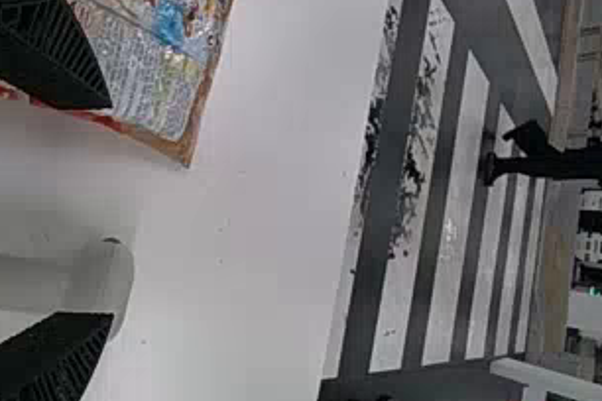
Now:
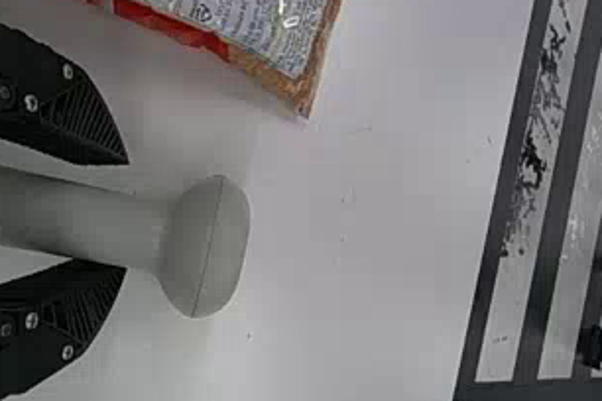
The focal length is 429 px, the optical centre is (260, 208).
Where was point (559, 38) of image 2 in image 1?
[431, 67]
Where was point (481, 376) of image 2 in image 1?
[374, 367]
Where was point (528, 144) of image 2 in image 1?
[408, 159]
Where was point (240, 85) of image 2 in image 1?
[133, 145]
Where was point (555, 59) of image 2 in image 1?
[429, 86]
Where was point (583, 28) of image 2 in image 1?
[449, 61]
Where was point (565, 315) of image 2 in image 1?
[443, 307]
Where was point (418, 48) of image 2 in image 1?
[281, 106]
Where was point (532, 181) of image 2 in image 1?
[412, 191]
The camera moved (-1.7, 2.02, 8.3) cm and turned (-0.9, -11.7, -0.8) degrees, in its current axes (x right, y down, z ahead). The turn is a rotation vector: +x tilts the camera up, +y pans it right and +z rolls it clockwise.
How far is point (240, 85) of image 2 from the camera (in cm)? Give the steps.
In image 1: (133, 145)
Lens distortion: small
With the camera's turn undone = (133, 145) rotated by (0.9, 11.7, 0.8) degrees = (225, 139)
Disparity in y = 139 - 85 = 54 px
Pixels from centre = 139 - 208 = -69 px
Depth = (focal length * move down - pixels from centre * move ahead) / disparity = (429 * 2.02 - (-69) * 8.3) / 54 = (866.58 - (-572.7)) / 54 = 1439.28 / 54 = 26.7 cm
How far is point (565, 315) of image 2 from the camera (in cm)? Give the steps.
In image 1: (443, 307)
Lens distortion: small
With the camera's turn undone = (443, 307) rotated by (0.9, 11.7, 0.8) degrees = (556, 315)
Disparity in x = 556 - 565 = -9 px, too small to triangulate
Depth ~ 261.8 cm
